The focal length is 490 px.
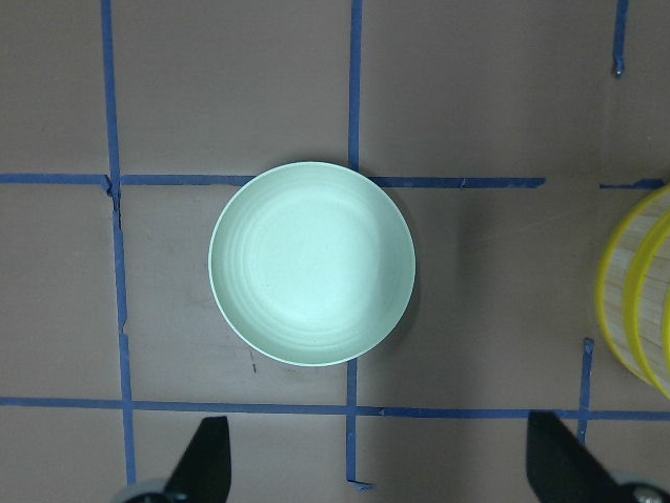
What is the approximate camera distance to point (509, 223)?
19.00 inches

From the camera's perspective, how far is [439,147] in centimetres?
47.5

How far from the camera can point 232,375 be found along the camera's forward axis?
1.698 feet

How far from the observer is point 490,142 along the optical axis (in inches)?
18.59

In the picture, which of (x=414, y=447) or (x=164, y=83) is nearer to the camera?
(x=164, y=83)

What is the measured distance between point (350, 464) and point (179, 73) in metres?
0.44

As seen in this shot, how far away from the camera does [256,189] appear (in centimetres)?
46.8

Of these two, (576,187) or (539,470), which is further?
(576,187)

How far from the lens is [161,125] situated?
482 millimetres

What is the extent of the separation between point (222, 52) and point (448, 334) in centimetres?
35.8

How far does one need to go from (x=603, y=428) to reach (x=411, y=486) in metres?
0.21

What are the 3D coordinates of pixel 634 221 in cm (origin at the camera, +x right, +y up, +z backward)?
(28.2, 2.8, -45.7)

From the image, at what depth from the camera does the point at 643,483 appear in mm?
515

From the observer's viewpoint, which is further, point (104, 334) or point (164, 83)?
point (104, 334)

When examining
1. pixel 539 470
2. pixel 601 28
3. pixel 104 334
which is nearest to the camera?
pixel 539 470

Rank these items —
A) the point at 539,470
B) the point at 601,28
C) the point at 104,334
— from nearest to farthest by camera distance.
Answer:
the point at 539,470
the point at 601,28
the point at 104,334

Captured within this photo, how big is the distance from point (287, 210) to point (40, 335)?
29.8 cm

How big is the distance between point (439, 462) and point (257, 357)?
22.6 cm

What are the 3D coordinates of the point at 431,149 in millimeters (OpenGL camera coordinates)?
(94, 99, -475)

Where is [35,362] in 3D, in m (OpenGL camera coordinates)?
(-0.322, -0.119, -0.524)

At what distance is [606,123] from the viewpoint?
465mm

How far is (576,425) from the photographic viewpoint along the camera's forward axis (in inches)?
20.08

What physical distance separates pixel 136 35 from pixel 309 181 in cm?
21.8
